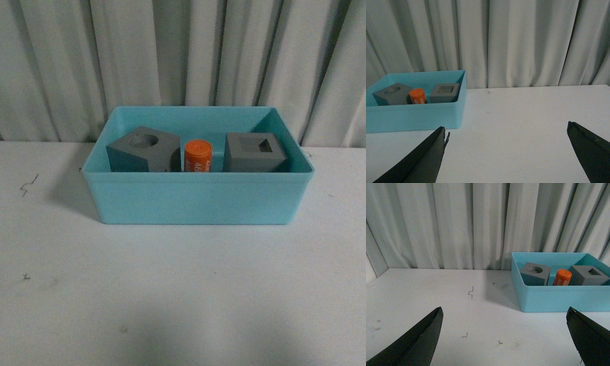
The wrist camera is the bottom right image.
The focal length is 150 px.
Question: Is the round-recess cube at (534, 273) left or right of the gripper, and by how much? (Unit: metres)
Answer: right: 0.145

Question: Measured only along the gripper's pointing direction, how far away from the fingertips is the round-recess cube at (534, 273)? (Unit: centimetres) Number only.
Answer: 35.8

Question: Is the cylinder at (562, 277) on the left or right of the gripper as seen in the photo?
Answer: right

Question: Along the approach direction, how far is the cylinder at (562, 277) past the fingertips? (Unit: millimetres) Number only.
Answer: 320

